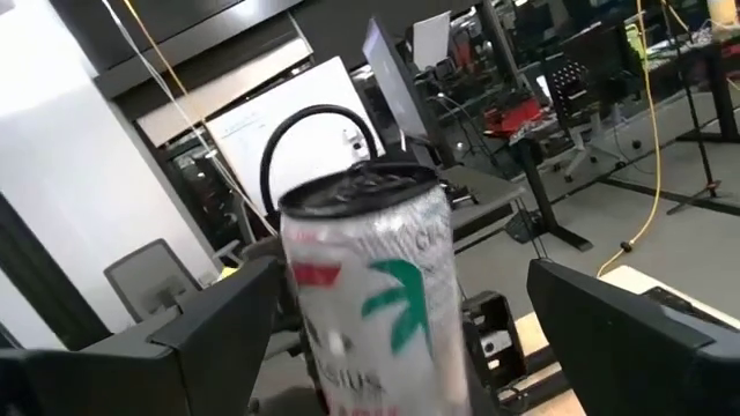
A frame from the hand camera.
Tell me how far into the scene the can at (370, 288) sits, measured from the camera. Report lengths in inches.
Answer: ~4.5 inches.
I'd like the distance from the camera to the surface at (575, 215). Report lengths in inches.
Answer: ~104.6 inches.
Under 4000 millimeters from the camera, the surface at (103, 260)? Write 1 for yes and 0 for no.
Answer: 1
